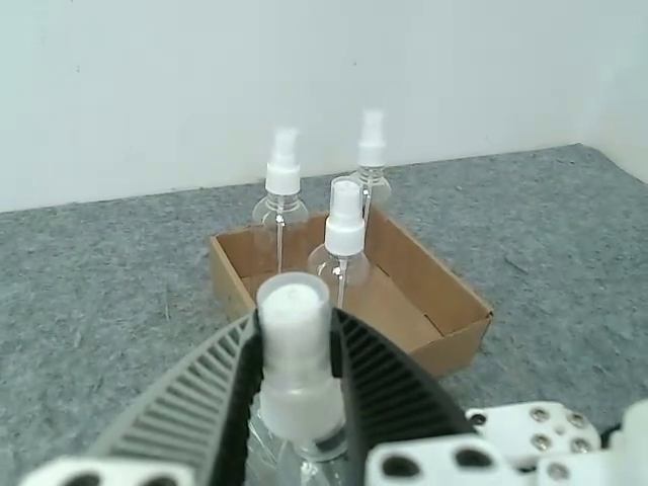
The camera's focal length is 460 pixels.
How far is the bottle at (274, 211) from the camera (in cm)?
30.9
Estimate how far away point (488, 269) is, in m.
0.43
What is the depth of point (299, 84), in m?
0.47
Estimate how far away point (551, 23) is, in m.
0.56
